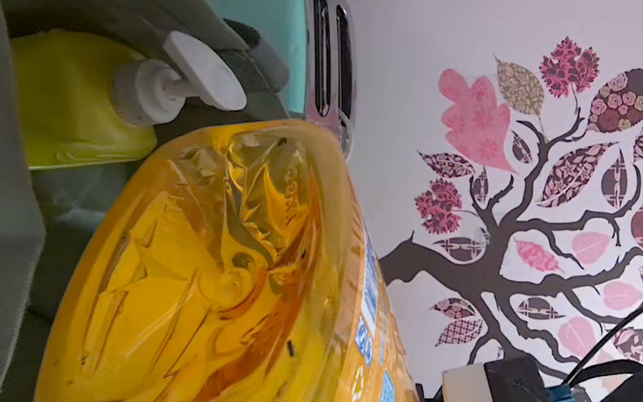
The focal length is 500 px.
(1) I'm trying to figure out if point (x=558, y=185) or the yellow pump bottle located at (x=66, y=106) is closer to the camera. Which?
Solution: The yellow pump bottle located at (x=66, y=106) is closest.
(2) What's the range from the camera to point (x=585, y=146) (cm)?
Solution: Depth: 69.5 cm.
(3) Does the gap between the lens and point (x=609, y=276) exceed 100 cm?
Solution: no
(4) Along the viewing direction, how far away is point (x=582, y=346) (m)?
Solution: 0.726 m from the camera.
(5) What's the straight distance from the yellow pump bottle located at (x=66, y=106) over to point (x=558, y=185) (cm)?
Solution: Best guess: 64.7 cm.
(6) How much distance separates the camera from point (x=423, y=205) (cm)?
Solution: Its depth is about 82.7 cm.
